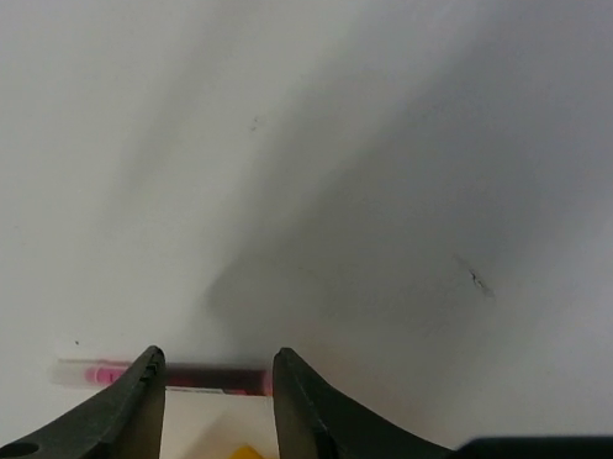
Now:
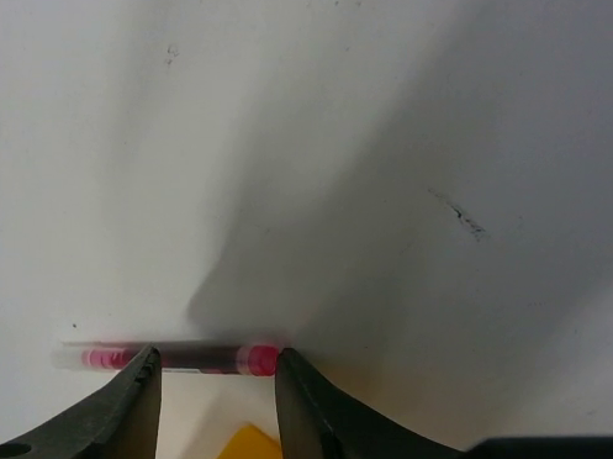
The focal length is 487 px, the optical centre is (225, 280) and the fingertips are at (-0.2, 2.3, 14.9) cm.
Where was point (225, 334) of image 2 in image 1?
[228, 358]
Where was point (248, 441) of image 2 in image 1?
out of view
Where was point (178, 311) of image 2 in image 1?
[186, 334]
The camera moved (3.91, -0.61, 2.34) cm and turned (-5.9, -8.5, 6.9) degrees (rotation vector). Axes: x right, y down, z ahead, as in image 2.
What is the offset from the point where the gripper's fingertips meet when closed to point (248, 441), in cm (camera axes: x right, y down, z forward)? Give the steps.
Same point in image 1: out of view, so can't triangulate
Depth by eye ≈ 17.3 cm
Right of the camera = (x - centre x) · depth / focal length = (248 - 225) · 17.3 / 487 = 0.8 cm
Down from the camera = (y - centre y) · depth / focal length = (441 - 280) · 17.3 / 487 = 5.7 cm
Offset = (right, down, depth) - fingertips = (0.8, 5.7, 17.3) - (-0.2, 2.3, 14.9) = (1.0, 3.4, 2.4) cm
Is that point where the fingertips would close? no
